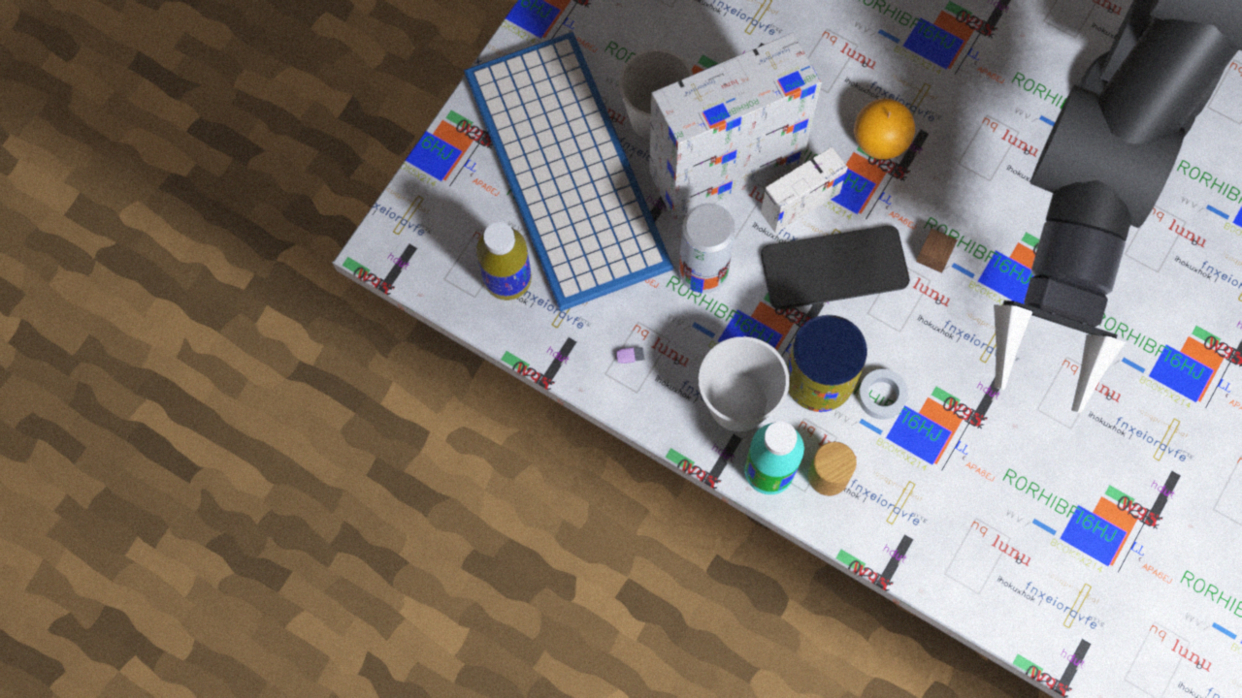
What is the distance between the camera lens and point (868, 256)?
1851 millimetres

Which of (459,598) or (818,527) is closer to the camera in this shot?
(818,527)

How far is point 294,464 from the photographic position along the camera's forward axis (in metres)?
2.699

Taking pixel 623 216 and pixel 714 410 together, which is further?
pixel 623 216

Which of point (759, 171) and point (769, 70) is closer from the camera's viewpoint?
point (769, 70)

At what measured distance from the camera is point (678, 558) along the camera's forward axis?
2.652m

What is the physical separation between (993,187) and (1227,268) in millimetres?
263

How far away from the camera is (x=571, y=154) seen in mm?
1882

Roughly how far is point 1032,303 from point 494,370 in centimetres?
131.8

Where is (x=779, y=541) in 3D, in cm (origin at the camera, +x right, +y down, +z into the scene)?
(24.5, 29.7, 265.9)

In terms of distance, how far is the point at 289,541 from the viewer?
2.663 m

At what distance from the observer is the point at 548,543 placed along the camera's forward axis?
8.728 feet

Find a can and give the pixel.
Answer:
[706, 247]

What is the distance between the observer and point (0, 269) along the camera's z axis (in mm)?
2798

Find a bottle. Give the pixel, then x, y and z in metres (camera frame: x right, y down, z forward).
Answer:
(504, 262), at (-0.119, -0.088, 1.754)

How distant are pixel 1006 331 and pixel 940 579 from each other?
328 millimetres

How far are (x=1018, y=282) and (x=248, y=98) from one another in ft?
4.972

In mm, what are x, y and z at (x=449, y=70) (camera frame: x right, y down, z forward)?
(-288, -469, 2900)

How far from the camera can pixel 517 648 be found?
8.572 ft
